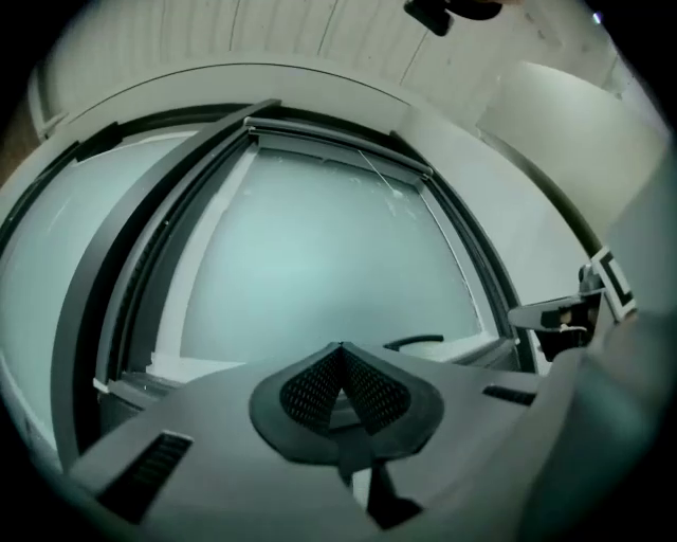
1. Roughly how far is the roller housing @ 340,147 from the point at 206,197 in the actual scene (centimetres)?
Around 49.0 centimetres
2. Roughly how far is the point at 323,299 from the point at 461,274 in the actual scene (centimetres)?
Around 47.2 centimetres
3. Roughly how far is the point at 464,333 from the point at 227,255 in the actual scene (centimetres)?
Around 57.6 centimetres
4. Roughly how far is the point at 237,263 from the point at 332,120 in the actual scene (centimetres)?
Around 125.5 centimetres
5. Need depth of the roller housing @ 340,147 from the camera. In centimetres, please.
Around 52.3 centimetres
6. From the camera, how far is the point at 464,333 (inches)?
Around 13.2 inches
